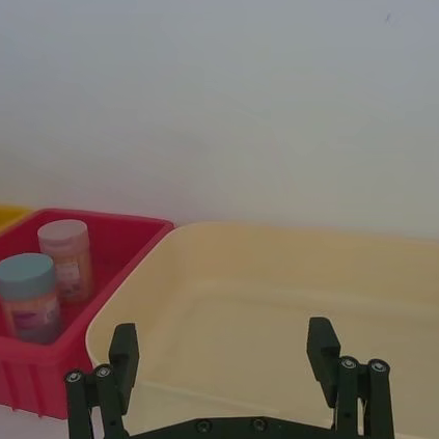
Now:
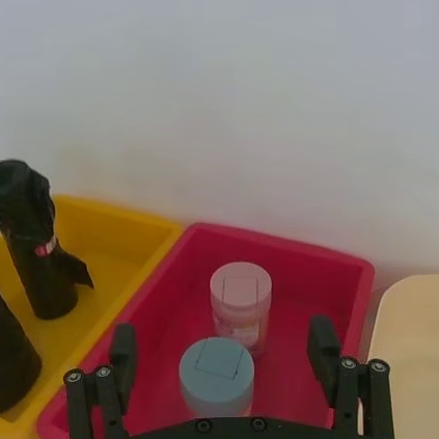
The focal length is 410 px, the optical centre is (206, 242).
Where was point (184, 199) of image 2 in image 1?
[35, 191]
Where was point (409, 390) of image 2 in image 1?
[200, 310]
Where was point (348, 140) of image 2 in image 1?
[140, 127]
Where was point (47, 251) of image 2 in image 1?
out of view
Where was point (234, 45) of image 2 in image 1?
[56, 64]
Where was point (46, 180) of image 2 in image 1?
out of view
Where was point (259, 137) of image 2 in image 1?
[83, 132]
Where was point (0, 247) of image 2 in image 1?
out of view
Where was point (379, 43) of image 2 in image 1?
[143, 58]
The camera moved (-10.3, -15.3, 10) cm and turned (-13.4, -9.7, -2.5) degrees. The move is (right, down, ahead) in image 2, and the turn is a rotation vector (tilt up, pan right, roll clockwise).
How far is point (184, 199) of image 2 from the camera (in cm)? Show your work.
Match in image 1: (35, 191)
Lens distortion: small
With the camera's turn undone = (35, 191) rotated by (13.4, 9.7, 2.5) degrees = (109, 88)
Disparity in y = 88 − 199 = -111 px
Pixels from centre = 88 − 242 = -154 px
Depth = (focal length × move down − pixels from centre × move ahead) / disparity = (410 × (-15.3) − (-154) × 10) / (-111) = (-6273 − (-1540)) / (-111) = -4733 / (-111) = 42.6 cm
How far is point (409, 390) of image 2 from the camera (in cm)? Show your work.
Match in image 1: (200, 310)
Lens distortion: small
With the camera's turn undone = (200, 310) rotated by (13.4, 9.7, 2.5) degrees = (269, 215)
Disparity in y = 215 − 390 = -175 px
Pixels from centre = 215 − 242 = -27 px
Depth = (focal length × move down − pixels from centre × move ahead) / disparity = (410 × (-15.3) − (-27) × 10) / (-175) = (-6273 − (-270)) / (-175) = -6003 / (-175) = 34.3 cm
